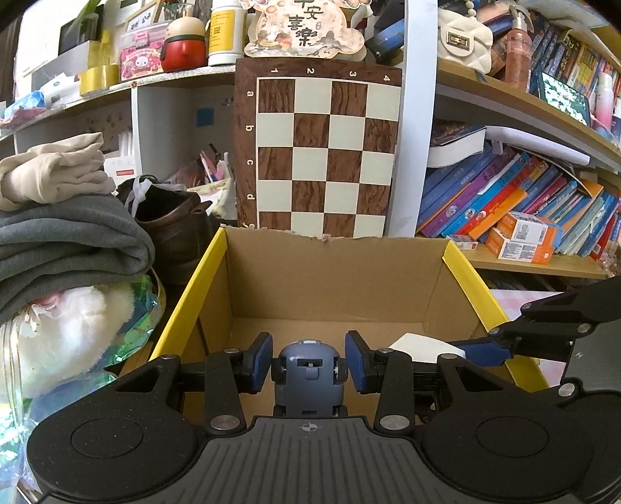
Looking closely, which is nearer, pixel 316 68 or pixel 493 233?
pixel 316 68

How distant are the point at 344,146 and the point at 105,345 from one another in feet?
0.88

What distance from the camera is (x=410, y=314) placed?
33.1 centimetres

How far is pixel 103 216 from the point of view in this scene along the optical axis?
18.7 centimetres

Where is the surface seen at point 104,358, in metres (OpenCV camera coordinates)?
(-0.179, 0.079, 0.194)

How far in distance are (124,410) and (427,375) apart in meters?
0.09

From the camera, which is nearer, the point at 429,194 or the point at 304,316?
the point at 304,316

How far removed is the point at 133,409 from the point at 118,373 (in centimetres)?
20.0

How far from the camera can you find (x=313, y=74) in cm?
20.3

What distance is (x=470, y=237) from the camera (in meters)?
0.46

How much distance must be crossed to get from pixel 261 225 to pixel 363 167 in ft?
0.37

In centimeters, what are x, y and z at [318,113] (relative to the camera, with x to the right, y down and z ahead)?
(0.6, -13.2, 22.2)

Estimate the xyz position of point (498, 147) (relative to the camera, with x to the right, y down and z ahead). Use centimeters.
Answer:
(29.7, -19.1, 36.0)

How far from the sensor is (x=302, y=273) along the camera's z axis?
11.74 inches

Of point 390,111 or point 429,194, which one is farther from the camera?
point 429,194

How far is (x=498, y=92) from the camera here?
30.3cm

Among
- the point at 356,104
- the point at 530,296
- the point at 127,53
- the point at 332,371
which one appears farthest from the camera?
the point at 530,296

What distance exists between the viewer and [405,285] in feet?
1.01

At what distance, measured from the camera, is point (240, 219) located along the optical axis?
27.1 centimetres

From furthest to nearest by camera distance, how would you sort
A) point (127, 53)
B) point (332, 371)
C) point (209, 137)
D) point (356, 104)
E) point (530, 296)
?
1. point (209, 137)
2. point (530, 296)
3. point (127, 53)
4. point (356, 104)
5. point (332, 371)

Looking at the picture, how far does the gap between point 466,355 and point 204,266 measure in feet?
0.65

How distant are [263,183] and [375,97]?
128 mm

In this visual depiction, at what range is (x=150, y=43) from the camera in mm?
302
